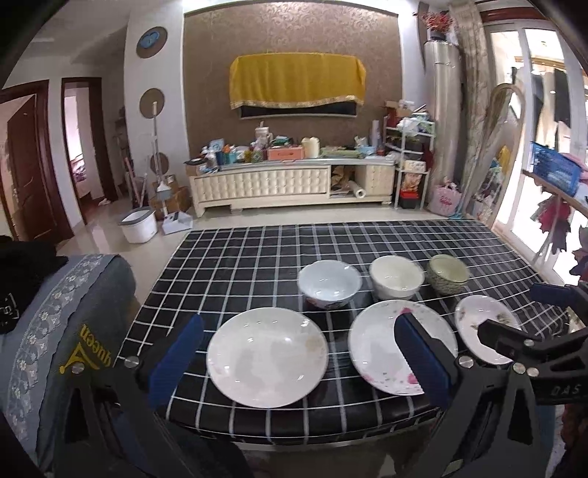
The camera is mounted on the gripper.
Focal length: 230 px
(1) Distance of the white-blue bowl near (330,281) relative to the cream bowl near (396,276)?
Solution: ~15.0 cm
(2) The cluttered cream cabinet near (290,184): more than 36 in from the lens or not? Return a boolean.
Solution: True
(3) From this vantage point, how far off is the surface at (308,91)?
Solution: ~159.6 cm
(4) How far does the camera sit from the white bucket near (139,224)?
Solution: ~138.8 cm
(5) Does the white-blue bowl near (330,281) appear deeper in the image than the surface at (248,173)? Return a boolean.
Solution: False
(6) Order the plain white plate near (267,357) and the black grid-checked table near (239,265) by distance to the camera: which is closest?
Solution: The plain white plate
